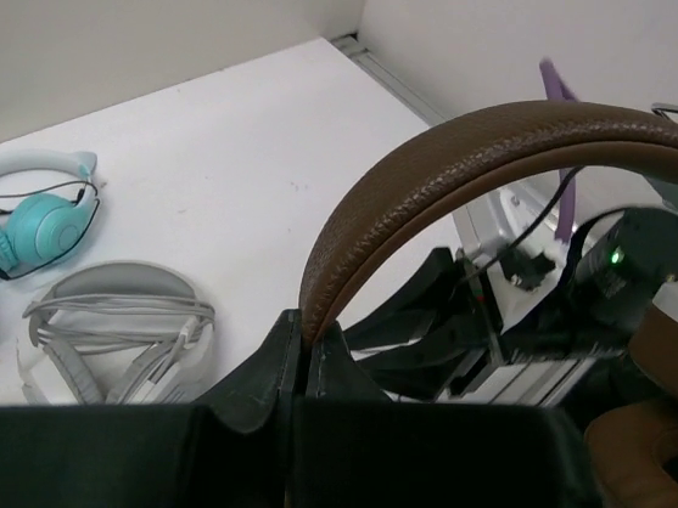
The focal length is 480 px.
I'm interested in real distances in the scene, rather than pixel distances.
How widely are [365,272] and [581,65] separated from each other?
0.740 meters

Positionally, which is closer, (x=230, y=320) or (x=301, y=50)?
(x=230, y=320)

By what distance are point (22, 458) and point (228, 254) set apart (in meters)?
0.617

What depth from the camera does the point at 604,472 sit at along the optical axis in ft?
0.545

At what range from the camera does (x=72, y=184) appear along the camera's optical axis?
2.111 feet

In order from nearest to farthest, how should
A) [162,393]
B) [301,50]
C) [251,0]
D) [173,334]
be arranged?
[162,393] → [173,334] → [251,0] → [301,50]

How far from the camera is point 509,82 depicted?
804 mm

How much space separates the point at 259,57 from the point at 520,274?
2.572 ft

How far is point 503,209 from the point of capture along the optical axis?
0.804 feet

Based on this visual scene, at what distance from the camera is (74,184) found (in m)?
0.643

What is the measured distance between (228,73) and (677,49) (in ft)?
2.184

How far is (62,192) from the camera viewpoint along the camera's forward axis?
2.065 ft

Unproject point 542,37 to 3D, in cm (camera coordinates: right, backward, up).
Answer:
(30.5, -72.9, 32.6)

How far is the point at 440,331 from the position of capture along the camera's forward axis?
11.23 inches

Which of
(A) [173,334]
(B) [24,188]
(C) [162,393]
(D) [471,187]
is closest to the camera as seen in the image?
(D) [471,187]

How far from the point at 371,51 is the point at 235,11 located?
1.077 ft

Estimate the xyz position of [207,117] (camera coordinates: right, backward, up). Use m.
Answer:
(-0.213, -0.777, 0.221)

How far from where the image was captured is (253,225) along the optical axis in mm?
668

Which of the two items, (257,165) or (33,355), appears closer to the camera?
(33,355)

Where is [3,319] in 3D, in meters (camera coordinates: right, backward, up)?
(-0.384, -0.532, -0.074)

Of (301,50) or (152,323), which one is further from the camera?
(301,50)

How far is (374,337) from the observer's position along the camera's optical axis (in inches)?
13.65

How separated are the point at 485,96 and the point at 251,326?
583 mm
